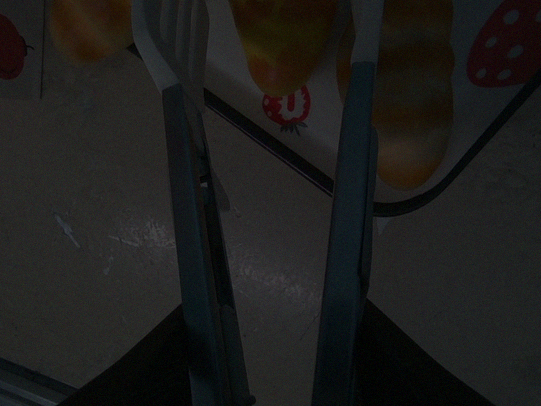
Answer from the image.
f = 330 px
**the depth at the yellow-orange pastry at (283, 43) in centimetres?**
17.0cm

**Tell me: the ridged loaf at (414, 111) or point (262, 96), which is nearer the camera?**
The ridged loaf at (414, 111)

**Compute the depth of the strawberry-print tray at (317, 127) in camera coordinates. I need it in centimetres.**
20.9cm

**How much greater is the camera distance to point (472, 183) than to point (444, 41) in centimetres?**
4.1cm

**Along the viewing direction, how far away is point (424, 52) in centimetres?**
16.0cm

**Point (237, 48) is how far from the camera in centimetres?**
20.7cm

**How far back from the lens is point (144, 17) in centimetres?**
10.4cm

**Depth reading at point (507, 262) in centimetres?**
21.1cm

